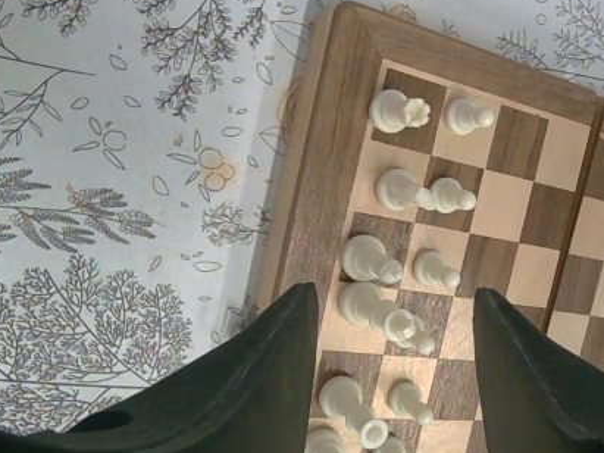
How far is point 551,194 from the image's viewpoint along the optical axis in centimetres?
29.7

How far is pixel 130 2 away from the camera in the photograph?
24.9cm

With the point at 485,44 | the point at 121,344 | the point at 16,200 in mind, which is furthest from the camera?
the point at 485,44

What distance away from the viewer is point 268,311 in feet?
0.410

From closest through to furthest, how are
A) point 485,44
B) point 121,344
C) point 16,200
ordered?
point 16,200, point 121,344, point 485,44

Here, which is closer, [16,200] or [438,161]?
[16,200]

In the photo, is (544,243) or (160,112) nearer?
(160,112)

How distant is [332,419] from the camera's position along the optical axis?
0.280m

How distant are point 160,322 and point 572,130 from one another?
0.211 metres

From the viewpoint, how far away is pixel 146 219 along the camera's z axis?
0.265 metres

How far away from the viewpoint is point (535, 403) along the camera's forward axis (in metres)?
0.076

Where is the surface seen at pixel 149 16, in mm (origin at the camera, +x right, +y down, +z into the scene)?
(-57, -80, 252)

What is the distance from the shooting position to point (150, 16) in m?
0.252

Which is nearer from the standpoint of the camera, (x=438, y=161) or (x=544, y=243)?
(x=438, y=161)

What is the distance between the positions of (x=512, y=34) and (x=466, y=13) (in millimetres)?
29

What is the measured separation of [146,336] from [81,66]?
10.8 cm

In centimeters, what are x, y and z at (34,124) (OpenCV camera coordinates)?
(-9.5, -3.7, 24.7)

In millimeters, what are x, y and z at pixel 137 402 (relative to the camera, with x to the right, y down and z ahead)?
(-21, 23, 87)

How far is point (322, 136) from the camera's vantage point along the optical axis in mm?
256

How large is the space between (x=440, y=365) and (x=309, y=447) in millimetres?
71

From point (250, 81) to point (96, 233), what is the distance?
0.085m

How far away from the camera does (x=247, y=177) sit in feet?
0.902

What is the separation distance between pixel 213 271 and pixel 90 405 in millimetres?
71
